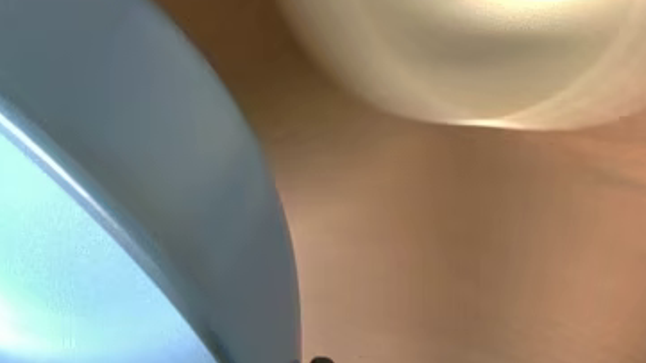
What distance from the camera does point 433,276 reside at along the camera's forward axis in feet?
1.046

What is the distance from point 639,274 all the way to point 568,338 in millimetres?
52

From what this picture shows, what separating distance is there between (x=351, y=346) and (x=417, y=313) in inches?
1.57

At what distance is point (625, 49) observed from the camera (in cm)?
31.8

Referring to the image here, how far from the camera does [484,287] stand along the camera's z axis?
32.1 centimetres

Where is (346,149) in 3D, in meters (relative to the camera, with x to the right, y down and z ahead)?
(0.012, -0.017, 0.311)

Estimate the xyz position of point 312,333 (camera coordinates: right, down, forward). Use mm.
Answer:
(-6, 82, 315)

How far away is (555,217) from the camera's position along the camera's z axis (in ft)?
1.056

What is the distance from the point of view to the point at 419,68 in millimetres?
310

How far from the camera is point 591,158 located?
32.1 centimetres

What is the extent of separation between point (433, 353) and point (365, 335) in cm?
3.9

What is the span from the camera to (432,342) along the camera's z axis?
1.054 feet

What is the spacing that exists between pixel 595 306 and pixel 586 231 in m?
0.042

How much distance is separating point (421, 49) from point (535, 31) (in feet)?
0.201

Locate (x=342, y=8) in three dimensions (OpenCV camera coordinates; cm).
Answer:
(1.0, -9.1, 30.5)

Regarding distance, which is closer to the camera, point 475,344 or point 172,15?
point 172,15

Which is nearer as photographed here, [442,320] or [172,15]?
[172,15]

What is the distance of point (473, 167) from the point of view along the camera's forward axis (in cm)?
31.6

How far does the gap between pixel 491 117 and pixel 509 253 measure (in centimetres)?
7.4

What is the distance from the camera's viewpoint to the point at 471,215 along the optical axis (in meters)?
0.318

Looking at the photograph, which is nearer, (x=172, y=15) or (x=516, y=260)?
(x=172, y=15)
